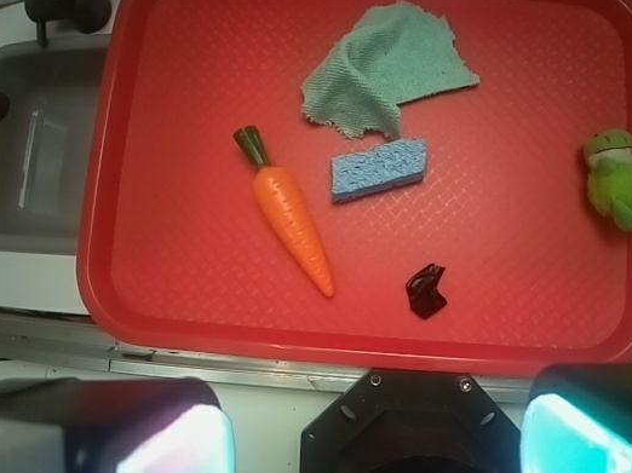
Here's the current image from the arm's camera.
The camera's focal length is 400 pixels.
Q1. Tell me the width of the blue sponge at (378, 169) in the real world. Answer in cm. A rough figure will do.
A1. 3 cm

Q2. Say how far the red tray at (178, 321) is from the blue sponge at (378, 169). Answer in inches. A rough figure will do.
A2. 7 in

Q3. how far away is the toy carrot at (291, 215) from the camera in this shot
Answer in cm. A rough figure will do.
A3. 27 cm

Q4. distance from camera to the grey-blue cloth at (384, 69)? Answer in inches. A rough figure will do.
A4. 12 in

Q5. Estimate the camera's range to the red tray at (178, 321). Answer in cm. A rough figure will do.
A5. 28 cm

